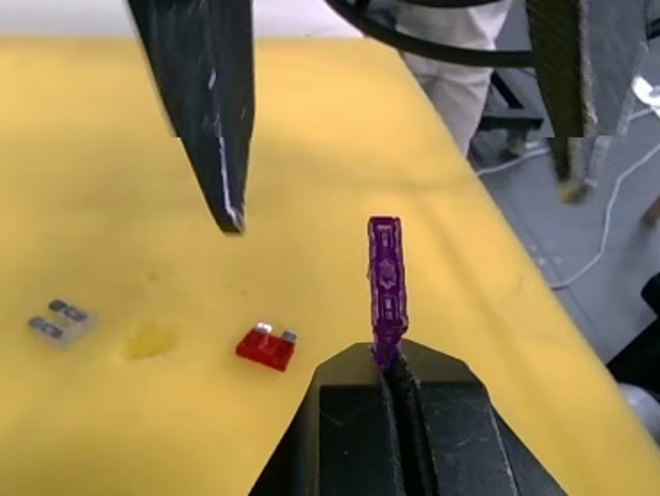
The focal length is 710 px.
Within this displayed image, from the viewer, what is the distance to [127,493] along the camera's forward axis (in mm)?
188

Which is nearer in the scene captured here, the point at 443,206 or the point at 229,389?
the point at 229,389

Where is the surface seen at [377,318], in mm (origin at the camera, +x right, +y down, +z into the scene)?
(6, 9, 90)

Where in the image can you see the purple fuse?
(384, 286)

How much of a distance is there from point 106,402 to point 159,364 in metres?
0.022

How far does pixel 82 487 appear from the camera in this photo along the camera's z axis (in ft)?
0.613

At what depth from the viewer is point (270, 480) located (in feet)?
0.224

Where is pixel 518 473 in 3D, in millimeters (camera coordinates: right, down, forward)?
(18, 22, 67)

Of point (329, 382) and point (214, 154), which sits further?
point (214, 154)

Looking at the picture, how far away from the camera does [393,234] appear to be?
0.319 feet

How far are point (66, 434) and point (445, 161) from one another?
21.7 centimetres

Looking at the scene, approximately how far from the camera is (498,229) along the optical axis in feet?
1.012

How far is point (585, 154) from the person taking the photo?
0.302 ft

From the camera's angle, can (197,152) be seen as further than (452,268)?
No

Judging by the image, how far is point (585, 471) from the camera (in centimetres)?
21.8

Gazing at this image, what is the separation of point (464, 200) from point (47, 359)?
0.625 feet

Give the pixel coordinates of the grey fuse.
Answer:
[59,320]

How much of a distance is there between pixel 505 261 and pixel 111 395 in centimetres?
16.6

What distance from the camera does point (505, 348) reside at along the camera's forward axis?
25.3cm
